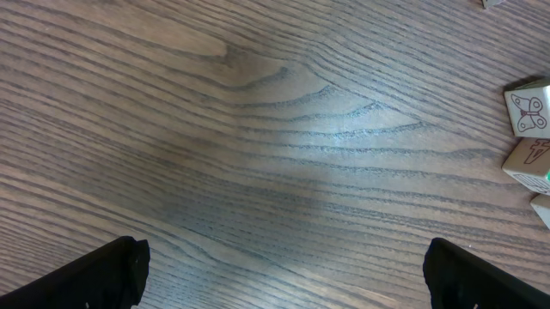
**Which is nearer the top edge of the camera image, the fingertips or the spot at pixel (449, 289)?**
The fingertips.

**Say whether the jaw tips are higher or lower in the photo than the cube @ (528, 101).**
Lower.

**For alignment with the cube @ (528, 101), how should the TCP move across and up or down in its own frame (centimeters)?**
14.9 centimeters to the right, 2.9 centimeters up.

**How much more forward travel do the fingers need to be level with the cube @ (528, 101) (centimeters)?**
Approx. 9.0 centimeters.

